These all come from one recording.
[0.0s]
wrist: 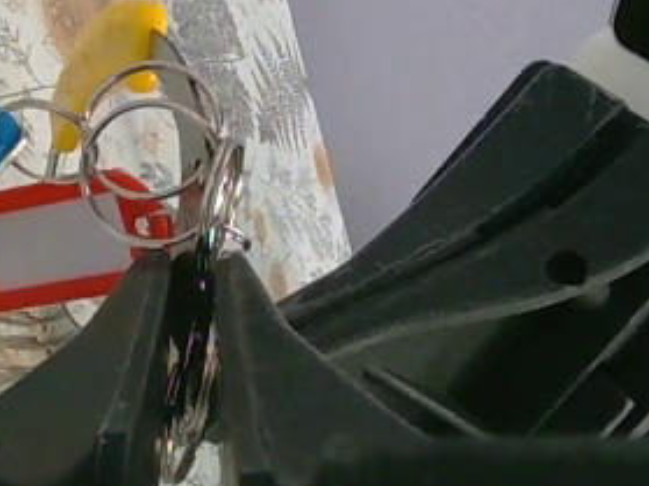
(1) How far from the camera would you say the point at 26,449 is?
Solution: 2.9 in
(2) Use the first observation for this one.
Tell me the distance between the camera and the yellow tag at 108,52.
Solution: 6.0 in
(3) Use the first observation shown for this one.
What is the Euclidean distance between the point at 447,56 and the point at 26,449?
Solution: 28.3 in
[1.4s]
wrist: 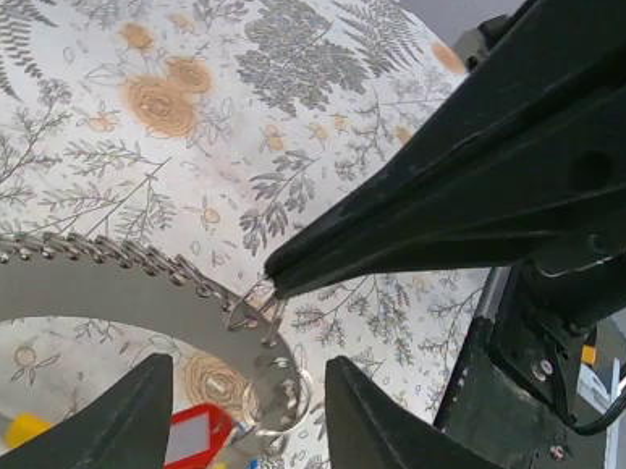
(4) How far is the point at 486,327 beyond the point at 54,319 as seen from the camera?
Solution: 6.7 in
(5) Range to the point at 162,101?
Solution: 14.4 in
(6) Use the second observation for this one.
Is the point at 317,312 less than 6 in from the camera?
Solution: no
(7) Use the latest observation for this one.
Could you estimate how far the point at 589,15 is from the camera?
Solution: 5.0 in
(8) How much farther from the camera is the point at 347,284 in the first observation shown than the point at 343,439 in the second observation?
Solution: 2.4 in
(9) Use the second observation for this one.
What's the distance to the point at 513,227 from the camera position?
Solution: 6.6 in
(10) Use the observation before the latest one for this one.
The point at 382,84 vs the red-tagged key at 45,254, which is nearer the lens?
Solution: the red-tagged key at 45,254
